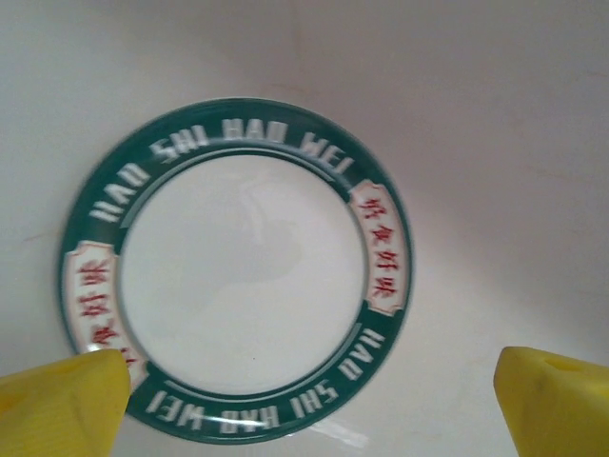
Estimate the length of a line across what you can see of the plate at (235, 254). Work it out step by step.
Physical size ≈ 18.4 cm
Opposite edges: (126, 139), (348, 400)
Size in pixels = √((348 - 126)² + (400 - 139)²) = 343 px
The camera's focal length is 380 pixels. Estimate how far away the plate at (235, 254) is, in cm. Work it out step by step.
Distance = focal length × physical size / size in pixels = 380 × 18.4 / 343 = 20.4 cm
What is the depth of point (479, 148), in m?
0.231
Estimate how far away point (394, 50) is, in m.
0.212
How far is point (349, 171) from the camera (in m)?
0.204
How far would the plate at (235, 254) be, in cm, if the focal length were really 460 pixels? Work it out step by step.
Distance = focal length × physical size / size in pixels = 460 × 18.4 / 343 = 24.7 cm
